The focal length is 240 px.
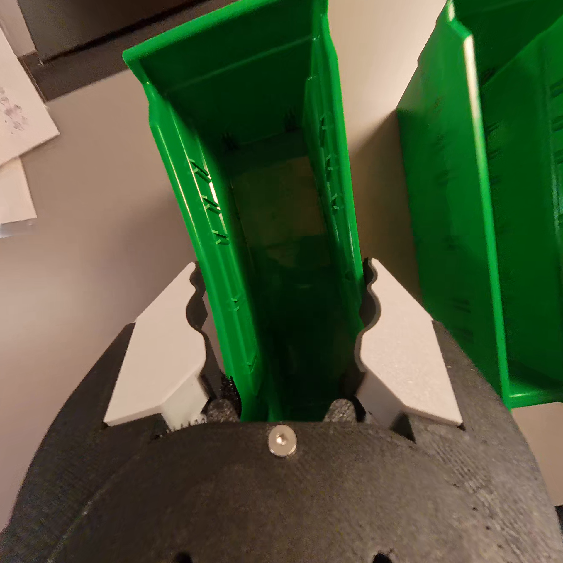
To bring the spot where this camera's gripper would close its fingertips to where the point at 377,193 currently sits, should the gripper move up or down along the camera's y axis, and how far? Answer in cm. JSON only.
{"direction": "up", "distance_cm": 7.0}

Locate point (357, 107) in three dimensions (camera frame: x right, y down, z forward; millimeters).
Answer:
(73, -166, 225)

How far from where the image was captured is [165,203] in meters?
0.24

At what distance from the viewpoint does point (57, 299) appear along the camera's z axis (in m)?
0.26

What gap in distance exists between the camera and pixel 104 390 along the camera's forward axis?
6.4cm

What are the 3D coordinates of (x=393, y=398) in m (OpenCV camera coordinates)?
(0.030, 0.031, 0.062)

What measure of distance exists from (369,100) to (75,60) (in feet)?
0.94

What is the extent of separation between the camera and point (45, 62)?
0.764 feet

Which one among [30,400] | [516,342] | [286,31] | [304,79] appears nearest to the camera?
[286,31]

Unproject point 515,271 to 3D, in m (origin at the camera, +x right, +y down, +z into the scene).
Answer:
(0.217, -0.009, 0.219)

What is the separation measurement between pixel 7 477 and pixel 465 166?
1.801 ft

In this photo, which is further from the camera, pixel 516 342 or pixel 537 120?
pixel 516 342

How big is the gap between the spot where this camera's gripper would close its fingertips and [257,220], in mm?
85

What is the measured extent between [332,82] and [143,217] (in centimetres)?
21.3

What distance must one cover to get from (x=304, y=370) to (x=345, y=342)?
4.9 centimetres

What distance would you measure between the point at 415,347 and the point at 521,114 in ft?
0.80

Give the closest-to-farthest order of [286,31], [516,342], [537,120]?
1. [286,31]
2. [537,120]
3. [516,342]

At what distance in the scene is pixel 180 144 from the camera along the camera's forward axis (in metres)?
0.14

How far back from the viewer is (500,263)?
0.23 m

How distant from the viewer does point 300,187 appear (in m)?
0.22

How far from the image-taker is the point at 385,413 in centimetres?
6.4

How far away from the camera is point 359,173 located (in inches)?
9.10

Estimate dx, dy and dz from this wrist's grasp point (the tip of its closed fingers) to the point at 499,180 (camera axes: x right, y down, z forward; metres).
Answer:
(0.201, -0.077, 0.066)

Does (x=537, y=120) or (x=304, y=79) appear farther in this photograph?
(x=537, y=120)

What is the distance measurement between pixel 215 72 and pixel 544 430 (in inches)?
17.17

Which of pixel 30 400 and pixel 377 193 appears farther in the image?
pixel 30 400

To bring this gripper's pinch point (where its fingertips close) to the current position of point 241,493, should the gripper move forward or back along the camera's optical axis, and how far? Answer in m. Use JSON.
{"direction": "back", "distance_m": 0.109}
